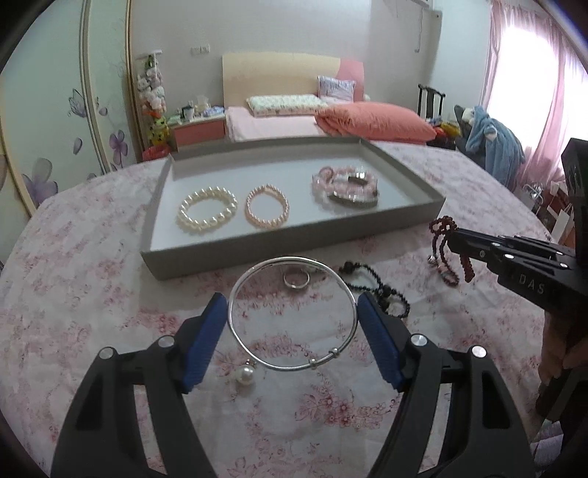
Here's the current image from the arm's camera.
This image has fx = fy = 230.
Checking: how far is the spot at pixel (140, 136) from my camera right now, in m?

It's about 1.63 m away.

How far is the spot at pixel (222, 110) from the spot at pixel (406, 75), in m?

Roughly 2.32 m.

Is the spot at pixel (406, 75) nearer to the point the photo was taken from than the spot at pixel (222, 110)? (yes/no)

No

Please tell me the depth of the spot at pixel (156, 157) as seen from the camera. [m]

1.54 m, roughly.

